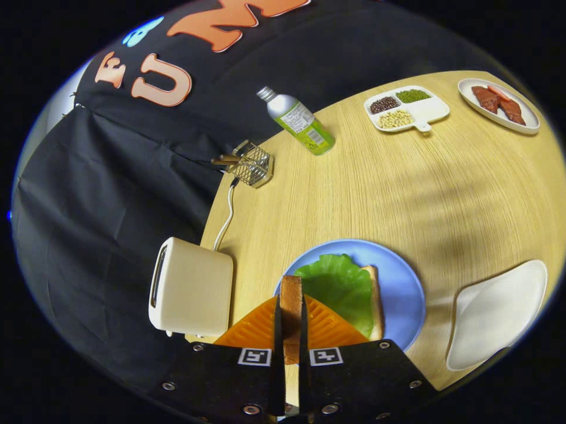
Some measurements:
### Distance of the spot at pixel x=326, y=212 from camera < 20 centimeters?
No.

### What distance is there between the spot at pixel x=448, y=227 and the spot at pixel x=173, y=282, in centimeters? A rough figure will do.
Going straight from the spot at pixel x=448, y=227 to the spot at pixel x=173, y=282 covers 42 centimeters.

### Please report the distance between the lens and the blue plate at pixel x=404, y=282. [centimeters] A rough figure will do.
From the lens, the blue plate at pixel x=404, y=282 is about 16 centimeters away.

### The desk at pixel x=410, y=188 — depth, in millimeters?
The desk at pixel x=410, y=188 lies at roughly 220 millimeters from the camera.

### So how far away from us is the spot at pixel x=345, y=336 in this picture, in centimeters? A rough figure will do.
The spot at pixel x=345, y=336 sits 8 centimeters from the camera.

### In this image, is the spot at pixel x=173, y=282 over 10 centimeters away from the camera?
Yes.

